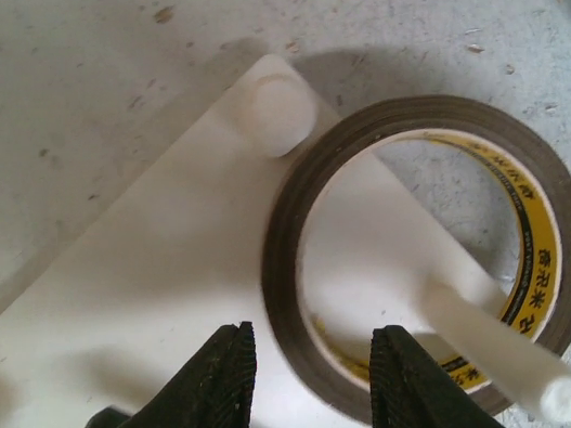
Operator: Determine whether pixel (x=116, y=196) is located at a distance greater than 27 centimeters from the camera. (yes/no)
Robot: no
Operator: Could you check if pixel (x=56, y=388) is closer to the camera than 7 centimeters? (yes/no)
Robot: no
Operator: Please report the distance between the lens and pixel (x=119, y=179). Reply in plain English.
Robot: From the lens, pixel (x=119, y=179) is about 14.7 centimeters away.
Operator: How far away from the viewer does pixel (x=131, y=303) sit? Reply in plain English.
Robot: Relative to the camera, pixel (x=131, y=303) sits at a depth of 14.1 centimeters.
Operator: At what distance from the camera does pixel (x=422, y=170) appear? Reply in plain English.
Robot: Measured from the camera, pixel (x=422, y=170) is 15.1 centimeters away.
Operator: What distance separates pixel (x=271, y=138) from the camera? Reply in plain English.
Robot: Along the camera's viewing axis, pixel (x=271, y=138) is 13.5 centimeters out.
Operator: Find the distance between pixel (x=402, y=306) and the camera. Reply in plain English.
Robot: The camera is separated from pixel (x=402, y=306) by 14.6 centimeters.
